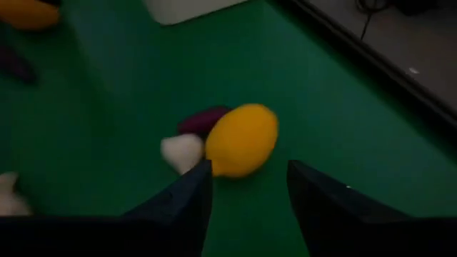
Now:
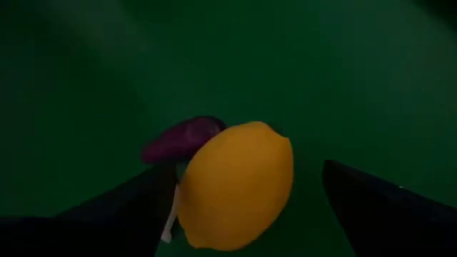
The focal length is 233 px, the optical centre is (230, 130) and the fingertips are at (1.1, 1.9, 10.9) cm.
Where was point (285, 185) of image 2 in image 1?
[272, 141]
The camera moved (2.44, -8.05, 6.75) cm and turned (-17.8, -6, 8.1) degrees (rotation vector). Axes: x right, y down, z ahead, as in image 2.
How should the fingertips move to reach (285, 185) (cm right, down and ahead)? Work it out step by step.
Same point in image 1: (272, 141)
Lens distortion: small
Without the rotation = (272, 141) rotated by (17.8, 6, -8.1) degrees = (296, 58)
Parallax in y = 58 - 185 = -127 px
Pixels from centre = 58 - 130 = -72 px
Depth = (focal length * move down - pixels from centre * move ahead) / parallax = (233 * (-8.05) - (-72) * 6.75) / (-127) = (-1875.65 - (-486)) / (-127) = -1389.65 / (-127) = 10.9 cm
Right of the camera = (x - centre x) * depth / focal length = (285 - 230) * 10.9 / 233 = 2.6 cm
Down from the camera = (y - centre y) * depth / focal length = (185 - 130) * 10.9 / 233 = 2.6 cm
Offset = (right, down, depth) - fingertips = (2.6, 2.6, 10.9) - (1.1, 1.9, 10.9) = (1.5, 0.7, 0.0) cm
Between the fingers? yes
